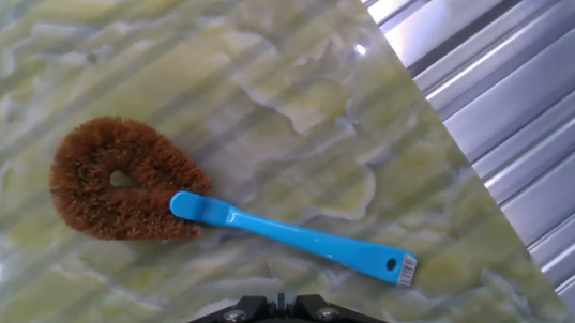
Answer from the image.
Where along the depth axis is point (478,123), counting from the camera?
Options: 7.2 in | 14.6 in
14.6 in
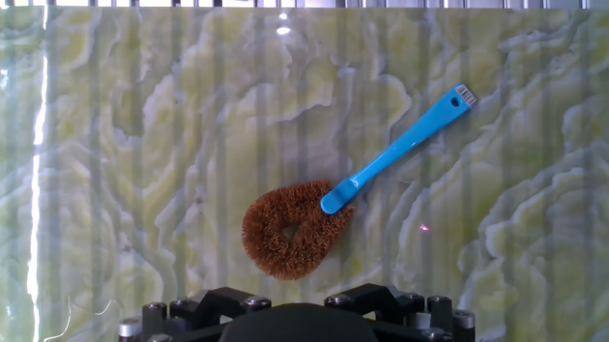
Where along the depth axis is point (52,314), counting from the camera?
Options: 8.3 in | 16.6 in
16.6 in
